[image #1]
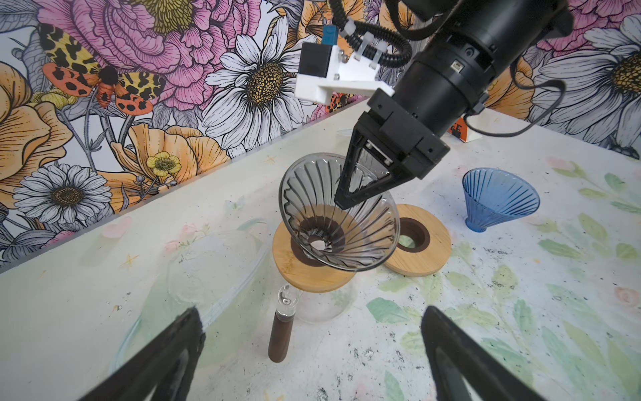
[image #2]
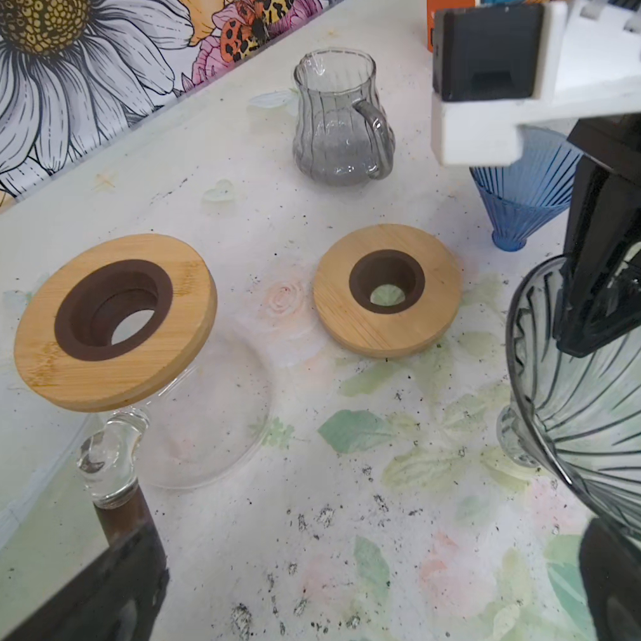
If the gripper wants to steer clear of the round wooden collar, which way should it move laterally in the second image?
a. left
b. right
b. right

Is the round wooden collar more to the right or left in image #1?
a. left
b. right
b. right

